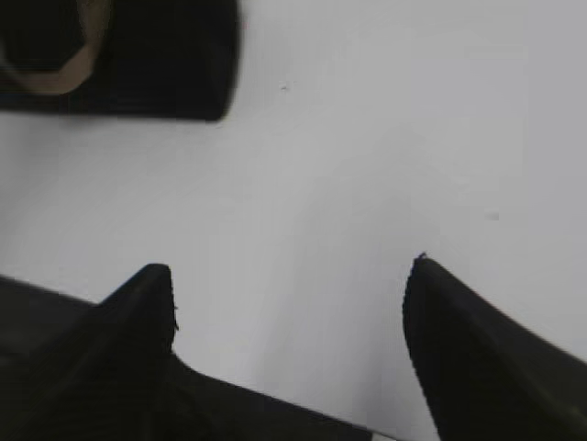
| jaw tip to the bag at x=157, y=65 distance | 0.29 m. |
